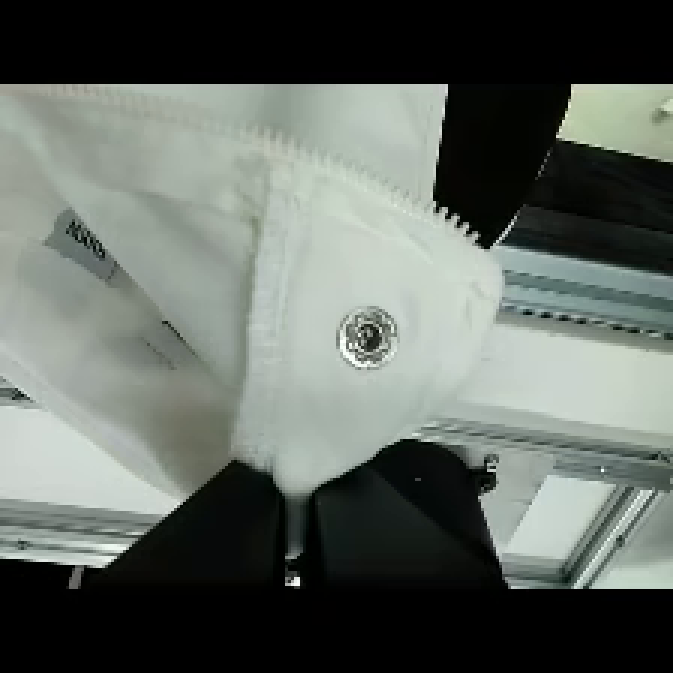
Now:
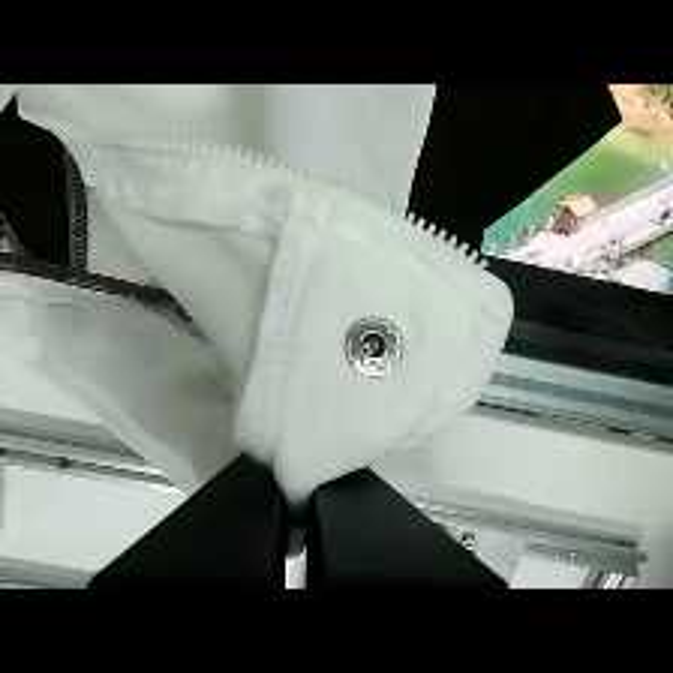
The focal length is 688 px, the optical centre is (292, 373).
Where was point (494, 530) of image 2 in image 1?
[519, 450]
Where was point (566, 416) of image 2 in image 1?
[611, 322]
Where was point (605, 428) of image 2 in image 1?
[656, 334]
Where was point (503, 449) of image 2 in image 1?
[536, 362]
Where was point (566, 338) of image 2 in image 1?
[619, 231]
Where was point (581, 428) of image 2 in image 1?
[626, 335]
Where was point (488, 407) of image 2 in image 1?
[522, 316]
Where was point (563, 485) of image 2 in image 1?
[600, 398]
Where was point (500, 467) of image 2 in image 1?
[531, 382]
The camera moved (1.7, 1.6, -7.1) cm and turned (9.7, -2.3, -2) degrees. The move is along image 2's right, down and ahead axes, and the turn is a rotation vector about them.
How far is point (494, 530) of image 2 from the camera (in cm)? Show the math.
Same point in image 1: (519, 450)
Lens distortion: small
With the camera's turn undone = (519, 450) rotated by (-9.7, 2.3, 2) degrees = (554, 582)
Shift in x = 554 - 494 = 60 px
Pixels from centre = 554 - 292 = 262 px
Depth = (focal length · move right - pixels from centre · move ahead) / shift = (688 · 1.7 - 262 · (-7.1)) / 60 = (1169.6 - (-1860.2)) / 60 = 3029.8 / 60 = 50.5 cm
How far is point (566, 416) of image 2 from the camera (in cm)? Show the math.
Same point in image 1: (611, 322)
Lens distortion: small
With the camera's turn undone = (611, 322) rotated by (-9.7, 2.3, 2) degrees = (646, 451)
Shift in x = 646 - 566 = 80 px
Pixels from centre = 646 - 292 = 354 px
Depth = (focal length · move right - pixels from centre · move ahead) / shift = (688 · 1.7 - 354 · (-7.1)) / 80 = (1169.6 - (-2513.4)) / 80 = 3683 / 80 = 46.0 cm
